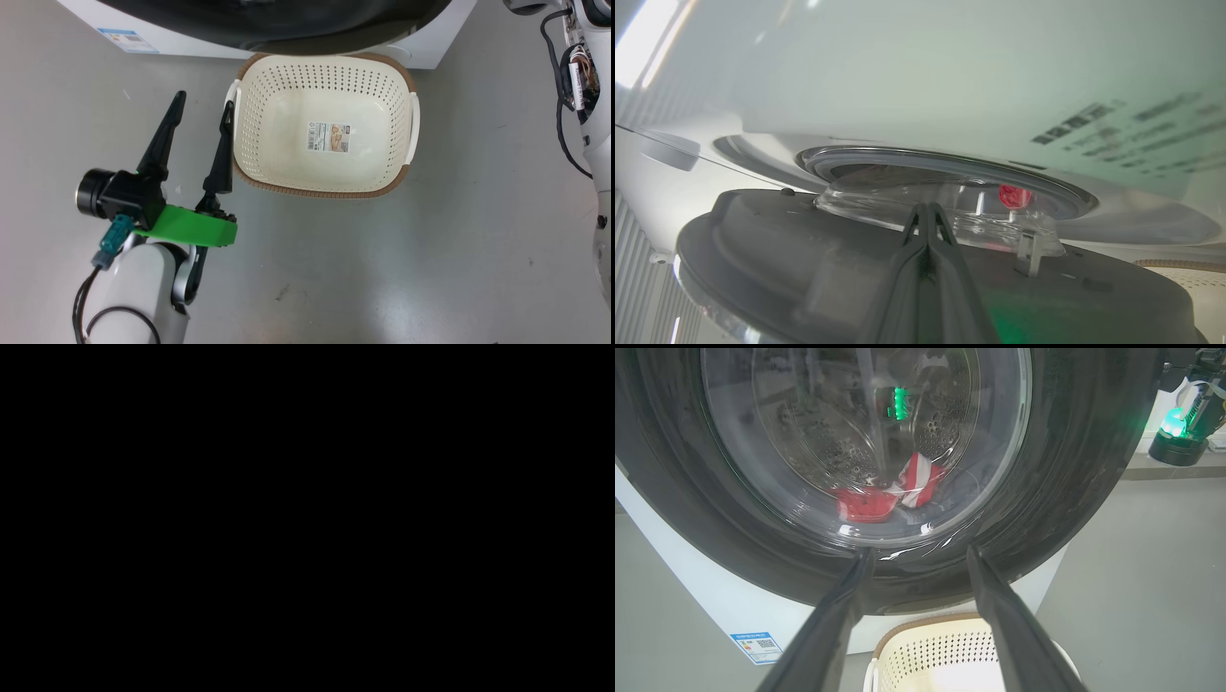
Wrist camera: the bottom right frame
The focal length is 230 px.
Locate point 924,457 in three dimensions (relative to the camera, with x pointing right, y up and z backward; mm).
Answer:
(5, 117, -359)

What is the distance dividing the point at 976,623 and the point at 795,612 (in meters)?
0.33

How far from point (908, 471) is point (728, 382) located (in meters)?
0.24

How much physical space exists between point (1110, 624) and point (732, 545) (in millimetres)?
833

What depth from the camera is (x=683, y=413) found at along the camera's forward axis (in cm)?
21.2

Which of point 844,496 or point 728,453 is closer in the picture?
point 728,453

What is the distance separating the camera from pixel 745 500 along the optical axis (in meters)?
0.28

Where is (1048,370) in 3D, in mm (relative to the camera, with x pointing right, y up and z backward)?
(123, 159, -218)

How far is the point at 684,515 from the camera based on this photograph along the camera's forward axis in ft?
0.78

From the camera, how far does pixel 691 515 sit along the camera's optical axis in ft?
0.80

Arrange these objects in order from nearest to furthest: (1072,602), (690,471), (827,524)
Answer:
(690,471) < (827,524) < (1072,602)

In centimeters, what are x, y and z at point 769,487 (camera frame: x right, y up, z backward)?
(-19.8, 6.0, -29.6)

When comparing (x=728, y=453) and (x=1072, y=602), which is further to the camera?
(x=1072, y=602)

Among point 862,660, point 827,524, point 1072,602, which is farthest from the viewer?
point 1072,602

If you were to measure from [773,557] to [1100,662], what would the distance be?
0.69 metres

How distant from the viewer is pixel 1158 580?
2.369 feet

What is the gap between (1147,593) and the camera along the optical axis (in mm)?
680

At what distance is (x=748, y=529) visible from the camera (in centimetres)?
28.3

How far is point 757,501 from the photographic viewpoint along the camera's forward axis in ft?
0.95

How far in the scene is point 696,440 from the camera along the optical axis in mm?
230

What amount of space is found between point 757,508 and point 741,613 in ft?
0.69

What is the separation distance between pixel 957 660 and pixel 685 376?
0.59 meters

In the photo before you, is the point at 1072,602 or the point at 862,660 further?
the point at 1072,602
